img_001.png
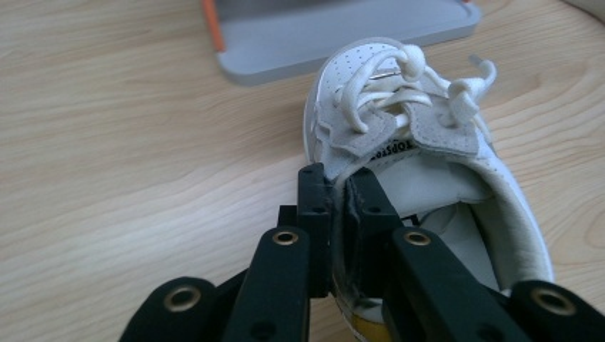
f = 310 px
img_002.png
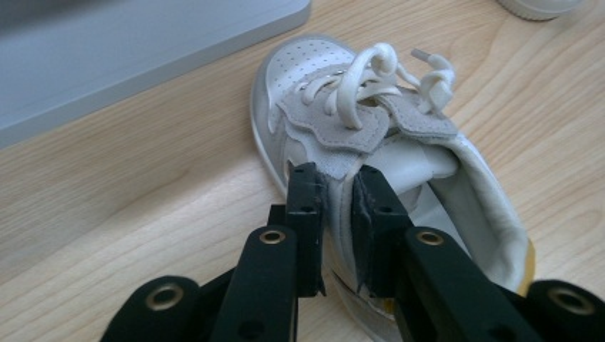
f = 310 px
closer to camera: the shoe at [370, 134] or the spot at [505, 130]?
The shoe at [370, 134]
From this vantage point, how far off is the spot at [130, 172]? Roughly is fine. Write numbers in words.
Sixteen centimetres
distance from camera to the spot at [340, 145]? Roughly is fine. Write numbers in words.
Eleven centimetres
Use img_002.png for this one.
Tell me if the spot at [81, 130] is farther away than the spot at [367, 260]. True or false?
True
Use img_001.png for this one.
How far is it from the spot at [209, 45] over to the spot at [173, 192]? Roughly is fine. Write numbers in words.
Fourteen centimetres
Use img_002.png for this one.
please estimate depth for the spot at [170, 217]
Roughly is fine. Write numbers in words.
Sixteen centimetres
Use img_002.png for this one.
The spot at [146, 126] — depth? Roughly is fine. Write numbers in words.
Eighteen centimetres
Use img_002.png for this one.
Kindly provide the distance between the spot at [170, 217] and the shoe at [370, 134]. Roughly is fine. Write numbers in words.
Eleven centimetres
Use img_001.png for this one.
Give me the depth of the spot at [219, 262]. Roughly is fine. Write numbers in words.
Seventeen centimetres
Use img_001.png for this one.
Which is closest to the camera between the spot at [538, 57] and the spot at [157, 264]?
The spot at [157, 264]
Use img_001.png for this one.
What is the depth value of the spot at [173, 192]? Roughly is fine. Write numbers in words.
Nineteen centimetres
